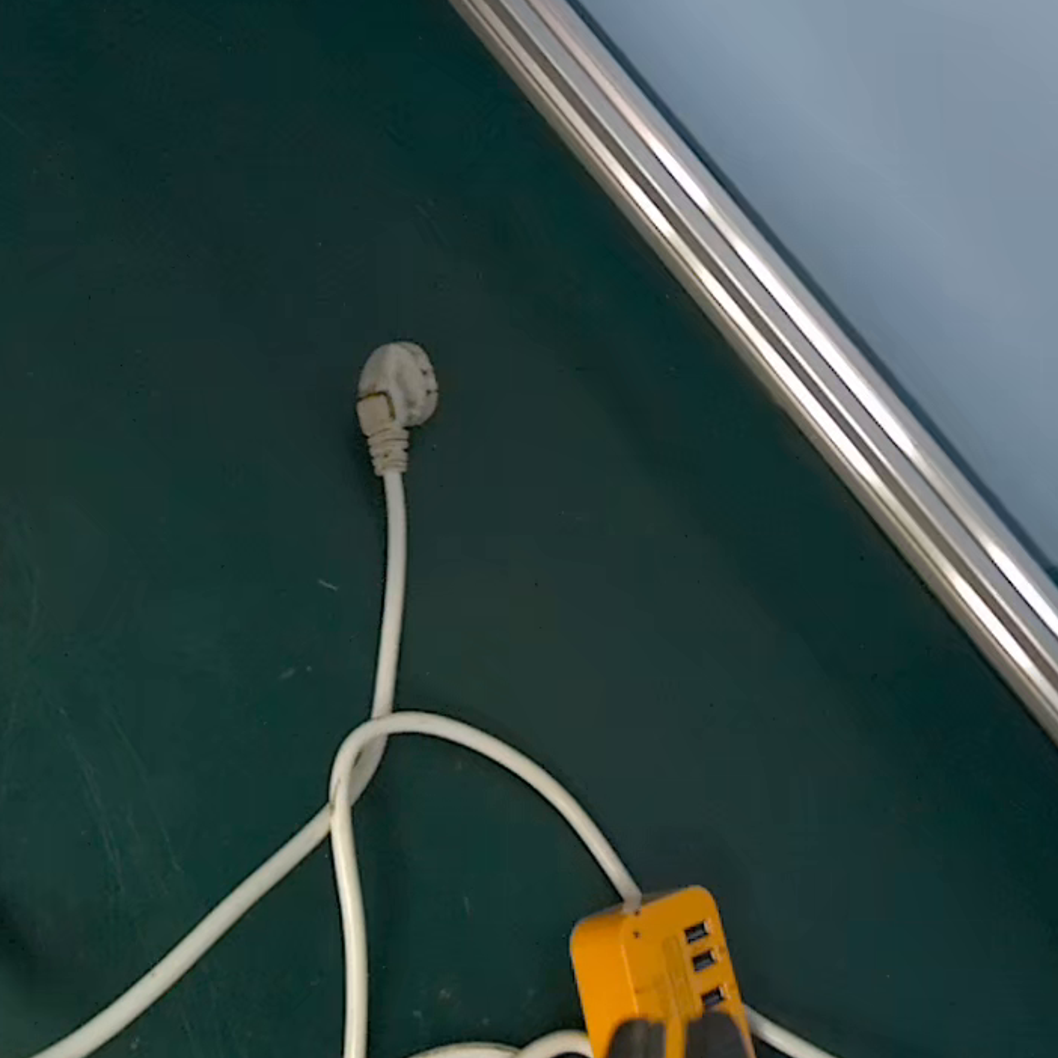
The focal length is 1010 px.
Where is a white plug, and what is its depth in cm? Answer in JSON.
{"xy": [398, 392], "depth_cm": 44.9}
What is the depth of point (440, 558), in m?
0.448
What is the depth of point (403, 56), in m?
0.553
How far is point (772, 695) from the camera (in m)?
0.479
